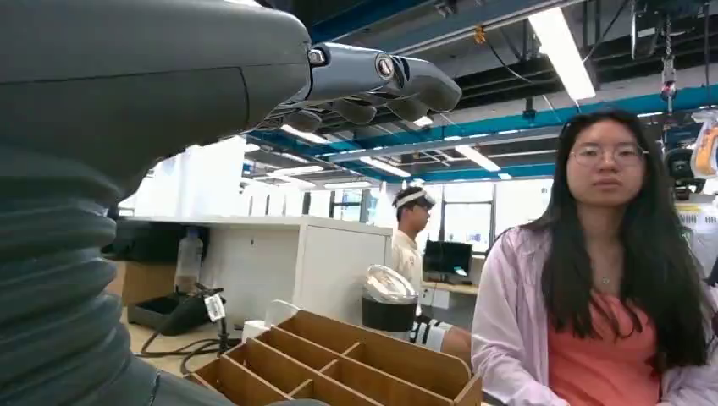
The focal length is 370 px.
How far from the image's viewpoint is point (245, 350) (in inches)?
12.76

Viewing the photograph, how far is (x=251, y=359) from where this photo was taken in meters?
0.320

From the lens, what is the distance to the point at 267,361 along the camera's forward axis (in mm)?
308

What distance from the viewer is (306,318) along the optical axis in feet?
1.168

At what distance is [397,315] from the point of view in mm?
528

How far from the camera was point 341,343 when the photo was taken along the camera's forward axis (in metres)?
0.329
